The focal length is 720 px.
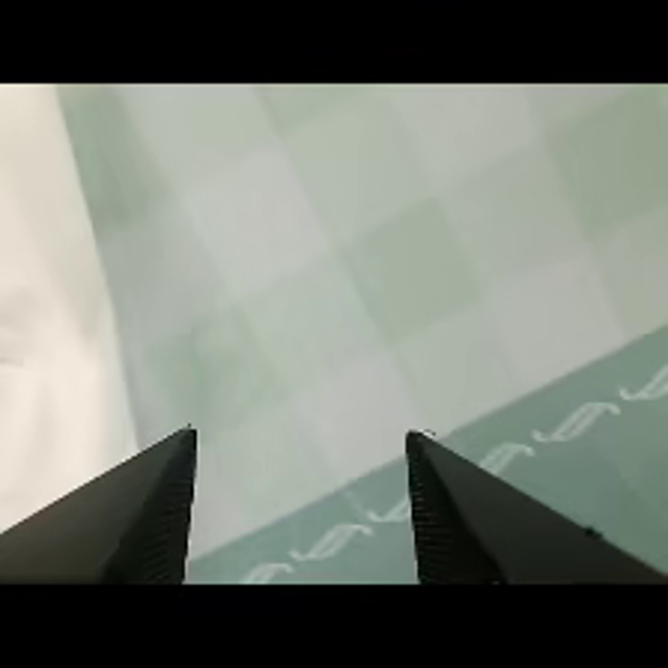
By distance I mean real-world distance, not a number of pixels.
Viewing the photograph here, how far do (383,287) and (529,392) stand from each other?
6.7 centimetres

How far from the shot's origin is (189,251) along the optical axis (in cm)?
24.4

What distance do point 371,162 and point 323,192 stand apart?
0.061 ft

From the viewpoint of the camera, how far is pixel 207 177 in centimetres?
23.6

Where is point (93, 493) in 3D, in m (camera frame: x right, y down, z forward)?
(-0.027, 0.019, 0.090)

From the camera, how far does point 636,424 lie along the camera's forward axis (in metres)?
0.27

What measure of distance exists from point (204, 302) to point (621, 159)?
0.489ft

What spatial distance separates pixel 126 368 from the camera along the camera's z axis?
0.26m

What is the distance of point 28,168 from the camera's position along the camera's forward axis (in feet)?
0.76

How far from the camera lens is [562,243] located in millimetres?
248

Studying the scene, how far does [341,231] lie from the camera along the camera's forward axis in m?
0.24

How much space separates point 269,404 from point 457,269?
8.2cm

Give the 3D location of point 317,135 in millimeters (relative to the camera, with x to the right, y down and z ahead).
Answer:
(2, -68, 233)

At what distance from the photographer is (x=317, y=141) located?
233mm

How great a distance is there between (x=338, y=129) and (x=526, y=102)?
61 millimetres

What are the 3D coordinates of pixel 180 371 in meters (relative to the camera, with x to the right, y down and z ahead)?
(-0.047, 0.009, 0.257)

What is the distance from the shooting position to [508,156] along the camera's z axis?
23.8 centimetres

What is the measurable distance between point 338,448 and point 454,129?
12.0cm
